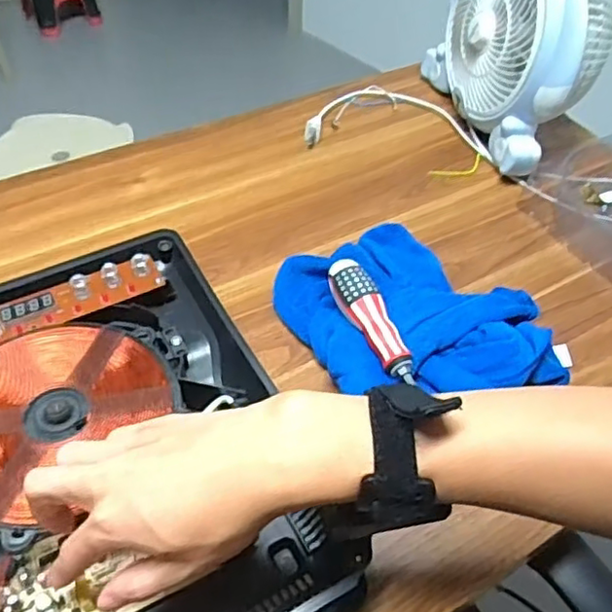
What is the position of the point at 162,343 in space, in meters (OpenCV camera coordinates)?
(-0.111, 0.029, 0.499)

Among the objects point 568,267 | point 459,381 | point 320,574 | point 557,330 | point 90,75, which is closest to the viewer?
point 320,574

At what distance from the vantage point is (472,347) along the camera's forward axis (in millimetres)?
497

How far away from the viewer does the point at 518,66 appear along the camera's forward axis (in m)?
0.692

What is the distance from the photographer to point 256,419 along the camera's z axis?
32.2 cm

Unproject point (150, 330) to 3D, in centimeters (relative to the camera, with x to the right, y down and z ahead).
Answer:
(-12.1, 1.9, 50.1)

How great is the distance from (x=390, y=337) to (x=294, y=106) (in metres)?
0.457

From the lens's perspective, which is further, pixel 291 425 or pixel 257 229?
pixel 257 229

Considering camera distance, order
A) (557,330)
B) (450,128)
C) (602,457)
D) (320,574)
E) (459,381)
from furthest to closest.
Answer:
1. (450,128)
2. (557,330)
3. (459,381)
4. (320,574)
5. (602,457)

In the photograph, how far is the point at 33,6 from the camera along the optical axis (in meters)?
2.435

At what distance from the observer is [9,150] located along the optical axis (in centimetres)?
118.9

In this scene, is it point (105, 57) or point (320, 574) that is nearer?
point (320, 574)

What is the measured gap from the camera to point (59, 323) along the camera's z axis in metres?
0.502

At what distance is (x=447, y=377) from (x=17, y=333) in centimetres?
33.1

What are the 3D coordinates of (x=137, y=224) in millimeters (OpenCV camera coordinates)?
(-176, -86, 675)

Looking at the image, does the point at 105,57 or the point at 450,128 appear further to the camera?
the point at 105,57

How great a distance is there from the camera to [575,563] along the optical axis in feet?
1.729

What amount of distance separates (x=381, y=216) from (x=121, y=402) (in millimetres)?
365

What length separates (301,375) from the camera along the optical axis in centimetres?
54.3

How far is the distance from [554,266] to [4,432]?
20.37 inches

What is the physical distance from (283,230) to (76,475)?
15.06 inches

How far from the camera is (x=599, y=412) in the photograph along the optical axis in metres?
0.307

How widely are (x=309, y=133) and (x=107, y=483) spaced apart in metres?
0.538
